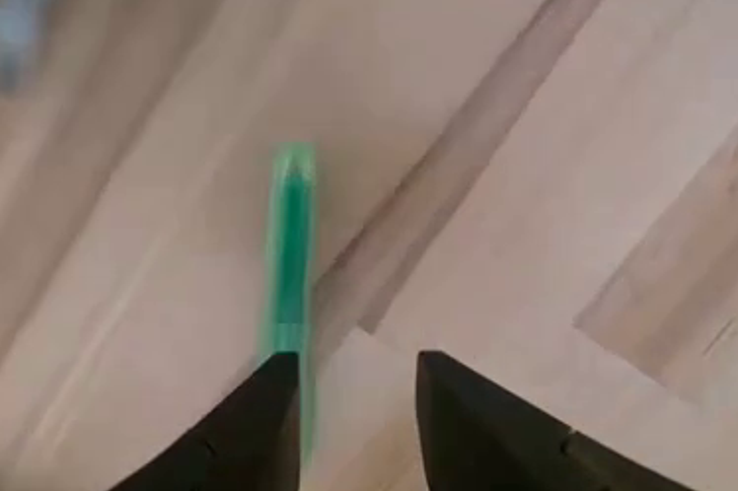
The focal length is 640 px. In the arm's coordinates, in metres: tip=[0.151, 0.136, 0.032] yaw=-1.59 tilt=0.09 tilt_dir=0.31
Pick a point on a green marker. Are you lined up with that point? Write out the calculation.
Green marker: at (293, 198)
Going straight down, the gripper lands at: (353, 295)
Gap right in the image ≈ -0.014 m
Gap up in the image ≈ 0.025 m
Image right, in the arm's axes = (cos(yaw), sin(yaw)) = (cos(-1.59), sin(-1.59)) = (-0.019, -1.000)
Image up, in the arm's axes = (-sin(yaw), cos(yaw)) = (1.000, -0.019)
Move = gap right × image right + gap up × image up = -0.014 × (-0.019, -1.000) + 0.025 × (1.000, -0.019) = (0.025, 0.014) m
Target = tip + move = (0.151, 0.136) + (0.025, 0.014) = (0.176, 0.150) m
Length of the move = √(0.025² + 0.014²) = 0.029 m
Lined up (within 0.02 m)? 0.029 ≥ 0.02, so no
